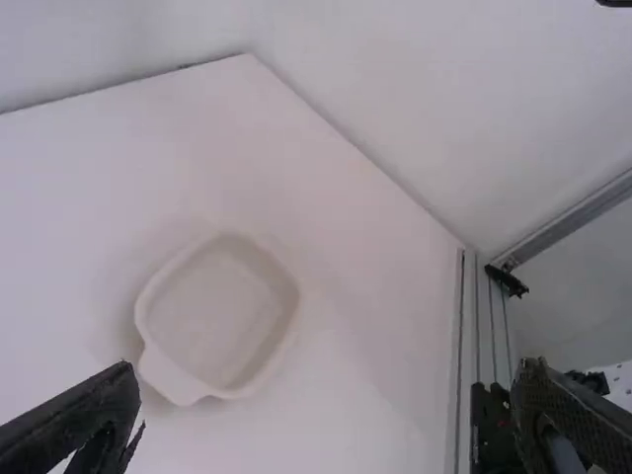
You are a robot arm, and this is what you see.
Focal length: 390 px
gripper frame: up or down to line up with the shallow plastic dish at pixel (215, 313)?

Down.

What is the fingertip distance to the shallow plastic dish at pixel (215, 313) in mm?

353 millimeters.

